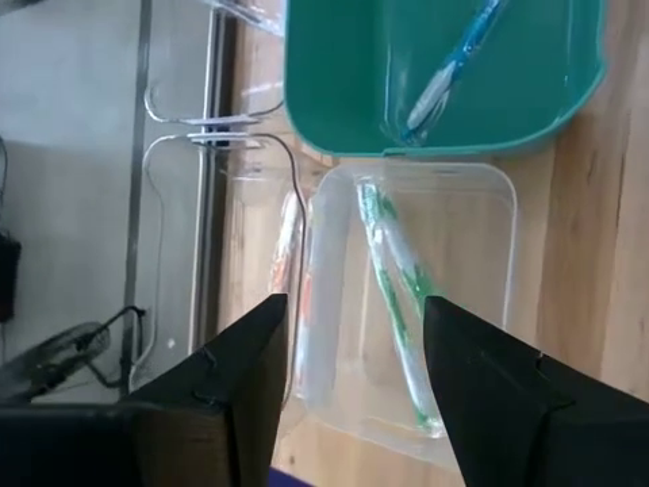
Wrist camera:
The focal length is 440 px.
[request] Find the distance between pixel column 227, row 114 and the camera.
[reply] I'd say 481 mm.
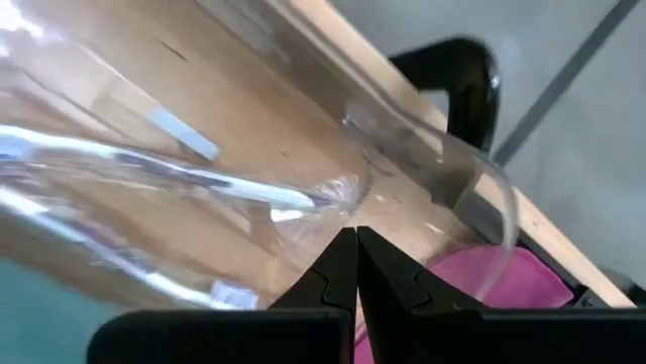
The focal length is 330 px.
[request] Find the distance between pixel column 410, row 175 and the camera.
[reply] I'd say 200 mm.
